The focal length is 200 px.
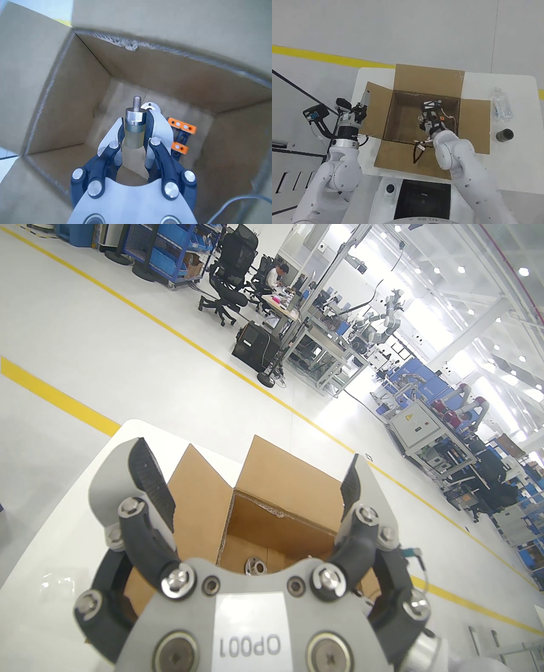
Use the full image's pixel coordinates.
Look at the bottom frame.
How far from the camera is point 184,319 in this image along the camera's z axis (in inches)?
101.24

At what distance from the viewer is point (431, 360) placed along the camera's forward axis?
5758mm

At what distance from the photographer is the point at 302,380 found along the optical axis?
3644mm

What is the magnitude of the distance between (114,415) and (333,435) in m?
2.580

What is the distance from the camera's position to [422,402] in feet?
13.525

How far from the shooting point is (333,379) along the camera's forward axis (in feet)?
13.100

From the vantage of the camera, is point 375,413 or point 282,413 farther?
point 375,413

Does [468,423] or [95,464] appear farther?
[468,423]

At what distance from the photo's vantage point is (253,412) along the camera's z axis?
2.150m

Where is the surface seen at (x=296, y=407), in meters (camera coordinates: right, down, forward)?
(0.518, -0.528, 2.816)

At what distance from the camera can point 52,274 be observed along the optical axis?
1.750 m

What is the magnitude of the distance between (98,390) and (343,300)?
5.791 metres

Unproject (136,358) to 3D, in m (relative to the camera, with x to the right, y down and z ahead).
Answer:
(-1.041, -0.753, 1.697)

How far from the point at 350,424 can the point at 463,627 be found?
2907 millimetres

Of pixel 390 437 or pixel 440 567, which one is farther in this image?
pixel 390 437

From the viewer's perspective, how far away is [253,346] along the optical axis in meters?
2.572

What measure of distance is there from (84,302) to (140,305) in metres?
0.619
